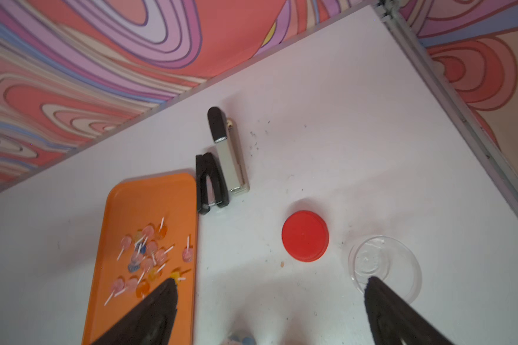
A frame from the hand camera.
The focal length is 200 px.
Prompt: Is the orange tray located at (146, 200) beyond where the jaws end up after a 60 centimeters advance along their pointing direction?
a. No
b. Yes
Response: a. No

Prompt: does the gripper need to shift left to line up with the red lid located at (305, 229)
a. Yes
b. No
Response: b. No

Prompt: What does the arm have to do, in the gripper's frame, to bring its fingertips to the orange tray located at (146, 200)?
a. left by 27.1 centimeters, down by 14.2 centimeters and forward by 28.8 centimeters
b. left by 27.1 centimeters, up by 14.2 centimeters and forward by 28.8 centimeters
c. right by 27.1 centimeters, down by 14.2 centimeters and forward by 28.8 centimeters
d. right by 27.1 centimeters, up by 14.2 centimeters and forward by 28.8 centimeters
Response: a. left by 27.1 centimeters, down by 14.2 centimeters and forward by 28.8 centimeters

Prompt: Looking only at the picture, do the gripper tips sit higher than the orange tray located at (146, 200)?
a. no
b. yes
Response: a. no

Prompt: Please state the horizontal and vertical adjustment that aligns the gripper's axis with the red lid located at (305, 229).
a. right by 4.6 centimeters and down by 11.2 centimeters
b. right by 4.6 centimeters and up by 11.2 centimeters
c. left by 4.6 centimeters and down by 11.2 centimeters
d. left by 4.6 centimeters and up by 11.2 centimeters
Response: a. right by 4.6 centimeters and down by 11.2 centimeters

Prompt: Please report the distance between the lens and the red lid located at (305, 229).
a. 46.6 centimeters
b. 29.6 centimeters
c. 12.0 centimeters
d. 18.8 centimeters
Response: b. 29.6 centimeters

